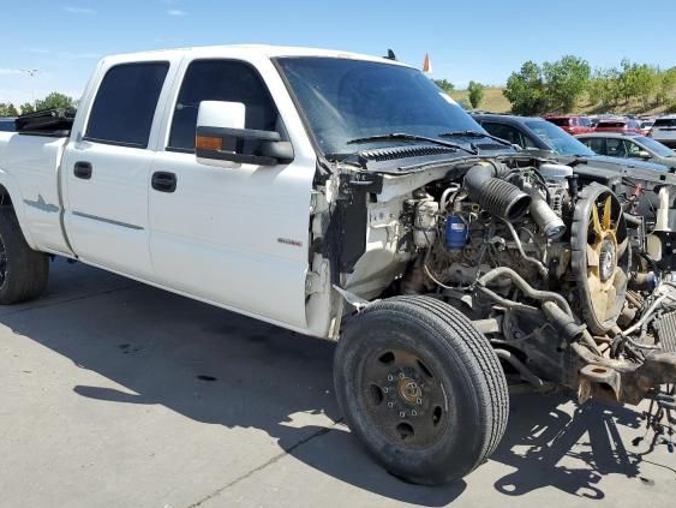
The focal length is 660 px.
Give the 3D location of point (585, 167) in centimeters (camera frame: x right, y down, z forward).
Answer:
(158, -55, 422)

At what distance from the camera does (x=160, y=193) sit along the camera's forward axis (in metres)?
4.00

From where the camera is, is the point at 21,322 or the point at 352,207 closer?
the point at 352,207

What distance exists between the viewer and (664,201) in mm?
4227

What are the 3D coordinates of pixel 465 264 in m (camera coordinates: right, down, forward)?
(0.67, 0.06, 3.47)

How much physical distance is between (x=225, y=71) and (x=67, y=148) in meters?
1.58

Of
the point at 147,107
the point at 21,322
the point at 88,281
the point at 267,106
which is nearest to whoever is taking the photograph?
the point at 267,106

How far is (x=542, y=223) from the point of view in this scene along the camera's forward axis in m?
3.14

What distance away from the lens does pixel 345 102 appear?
3.76 meters

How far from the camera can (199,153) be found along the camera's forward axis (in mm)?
3467

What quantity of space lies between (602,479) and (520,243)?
1.22 metres

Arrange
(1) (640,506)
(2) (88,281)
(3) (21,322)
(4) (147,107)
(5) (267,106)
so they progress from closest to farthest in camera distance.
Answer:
(1) (640,506) < (5) (267,106) < (4) (147,107) < (3) (21,322) < (2) (88,281)

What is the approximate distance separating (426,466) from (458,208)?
50.4 inches

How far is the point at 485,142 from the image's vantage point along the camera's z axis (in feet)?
13.8

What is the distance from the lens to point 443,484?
3086mm

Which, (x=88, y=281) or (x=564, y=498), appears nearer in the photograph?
(x=564, y=498)

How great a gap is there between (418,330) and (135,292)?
13.3 ft

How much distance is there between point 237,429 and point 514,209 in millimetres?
1910

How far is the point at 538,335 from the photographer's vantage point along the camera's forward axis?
10.1 ft

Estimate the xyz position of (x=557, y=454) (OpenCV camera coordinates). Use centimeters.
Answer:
(115, 105, 347)

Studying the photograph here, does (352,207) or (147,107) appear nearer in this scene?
(352,207)

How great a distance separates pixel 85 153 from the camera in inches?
179

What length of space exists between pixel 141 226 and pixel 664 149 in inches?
500
